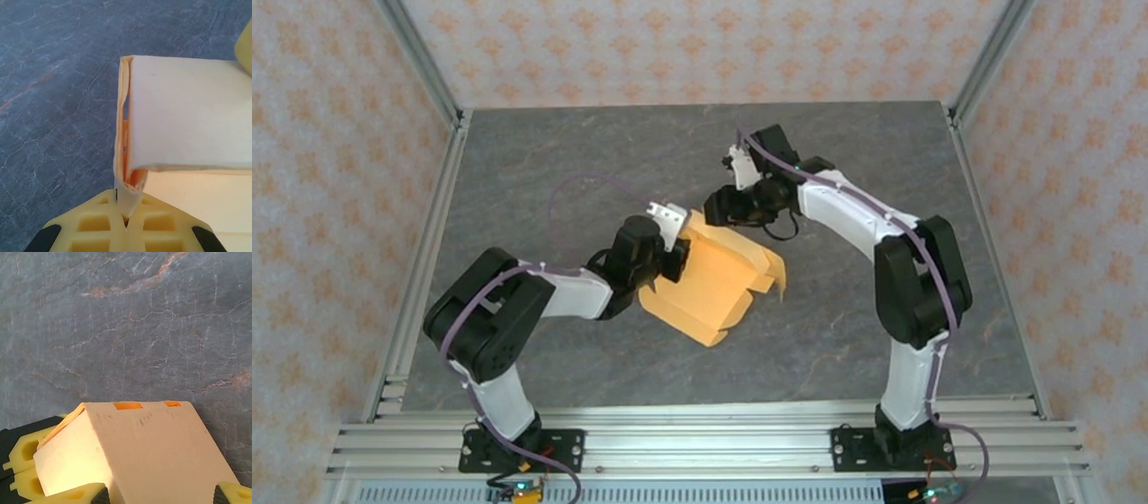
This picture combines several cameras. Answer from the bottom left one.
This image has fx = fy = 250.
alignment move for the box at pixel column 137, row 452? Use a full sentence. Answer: For a straight-on approach to the box at pixel column 137, row 452, shift the end effector 1.0 centimetres left and 0.2 centimetres up.
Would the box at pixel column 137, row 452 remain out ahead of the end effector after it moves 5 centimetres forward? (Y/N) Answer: N
